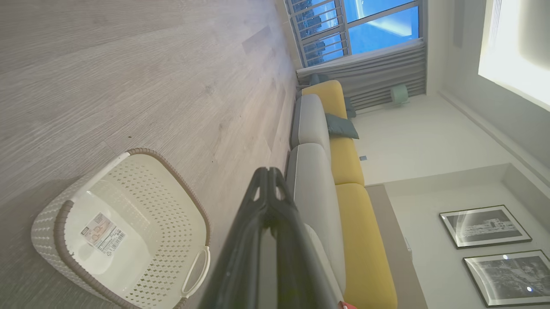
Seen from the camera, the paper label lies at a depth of forty-three centimetres.
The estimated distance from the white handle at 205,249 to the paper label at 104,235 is twenty-two centimetres.
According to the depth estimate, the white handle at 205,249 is fifty-one centimetres from the camera.
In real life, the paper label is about eight centimetres long.
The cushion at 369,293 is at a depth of one hundred forty-one centimetres.
